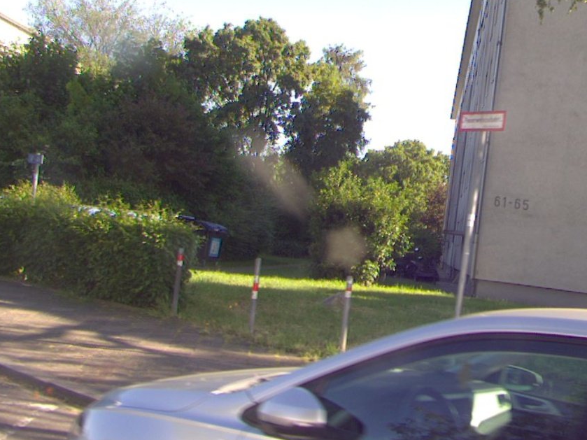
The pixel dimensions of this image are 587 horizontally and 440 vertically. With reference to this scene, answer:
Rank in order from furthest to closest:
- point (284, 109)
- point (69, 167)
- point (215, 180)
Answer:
point (284, 109) → point (215, 180) → point (69, 167)

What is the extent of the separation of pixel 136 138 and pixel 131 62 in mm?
4063

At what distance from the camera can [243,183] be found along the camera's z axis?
2967 centimetres

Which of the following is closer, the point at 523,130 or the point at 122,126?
the point at 523,130

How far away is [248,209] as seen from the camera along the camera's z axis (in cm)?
2994

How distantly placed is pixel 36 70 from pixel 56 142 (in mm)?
4206

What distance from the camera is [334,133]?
5078 cm

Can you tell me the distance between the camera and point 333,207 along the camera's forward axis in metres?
20.1

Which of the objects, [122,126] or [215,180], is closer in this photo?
[122,126]

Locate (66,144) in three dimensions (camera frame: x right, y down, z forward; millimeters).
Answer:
(-6735, -2192, 23015)

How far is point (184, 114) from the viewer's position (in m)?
25.3

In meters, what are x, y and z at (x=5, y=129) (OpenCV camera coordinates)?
(-8.81, -2.70, 24.08)

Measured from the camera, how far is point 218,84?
48.1 m

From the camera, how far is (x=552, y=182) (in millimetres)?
19435

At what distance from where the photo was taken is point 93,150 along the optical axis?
22.5 metres

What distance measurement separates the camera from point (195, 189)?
83.1 ft

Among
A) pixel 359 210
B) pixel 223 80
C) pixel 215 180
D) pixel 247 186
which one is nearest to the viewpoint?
pixel 359 210

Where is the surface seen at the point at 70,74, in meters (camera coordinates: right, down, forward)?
(-7.67, -4.91, 26.75)

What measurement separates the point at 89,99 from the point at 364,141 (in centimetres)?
3727

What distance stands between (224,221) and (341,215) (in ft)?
22.7

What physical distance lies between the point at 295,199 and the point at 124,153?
2207 cm

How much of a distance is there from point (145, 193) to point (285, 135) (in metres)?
24.1
